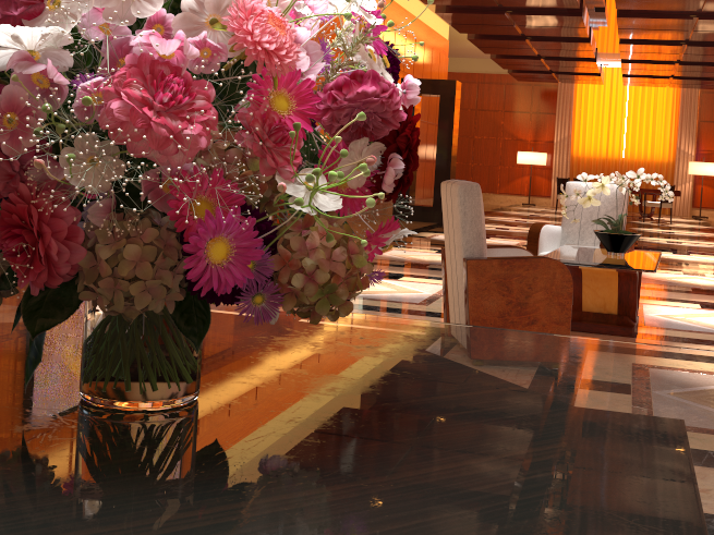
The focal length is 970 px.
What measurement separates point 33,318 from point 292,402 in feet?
1.14

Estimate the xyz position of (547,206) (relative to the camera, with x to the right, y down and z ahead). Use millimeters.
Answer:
(5447, -1740, 27362)

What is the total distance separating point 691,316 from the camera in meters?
7.37

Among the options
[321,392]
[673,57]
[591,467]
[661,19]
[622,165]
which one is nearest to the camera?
[591,467]

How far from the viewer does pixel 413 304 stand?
7147 mm

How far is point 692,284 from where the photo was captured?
9541 mm

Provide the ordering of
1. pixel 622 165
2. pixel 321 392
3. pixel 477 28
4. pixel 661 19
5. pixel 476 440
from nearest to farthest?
pixel 476 440 → pixel 321 392 → pixel 661 19 → pixel 477 28 → pixel 622 165

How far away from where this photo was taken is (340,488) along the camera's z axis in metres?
0.92

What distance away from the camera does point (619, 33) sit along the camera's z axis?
585 inches

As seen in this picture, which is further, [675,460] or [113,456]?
[675,460]

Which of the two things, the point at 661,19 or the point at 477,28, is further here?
the point at 477,28

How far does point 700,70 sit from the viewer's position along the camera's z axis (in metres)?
19.2

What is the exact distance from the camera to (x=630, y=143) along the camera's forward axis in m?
26.7

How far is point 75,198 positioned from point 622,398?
771 millimetres

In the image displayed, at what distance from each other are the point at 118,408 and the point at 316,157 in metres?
0.41

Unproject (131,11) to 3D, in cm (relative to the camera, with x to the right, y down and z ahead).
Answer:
(-22, -25, 94)

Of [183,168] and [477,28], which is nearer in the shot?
[183,168]

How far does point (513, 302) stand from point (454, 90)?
471 inches

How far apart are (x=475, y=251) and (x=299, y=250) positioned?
403 cm

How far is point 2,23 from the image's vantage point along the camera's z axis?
3.05 ft

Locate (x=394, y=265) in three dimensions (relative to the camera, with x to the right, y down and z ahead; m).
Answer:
(0.37, -0.03, 9.69)

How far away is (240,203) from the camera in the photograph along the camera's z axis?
999 millimetres

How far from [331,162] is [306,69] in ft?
0.37
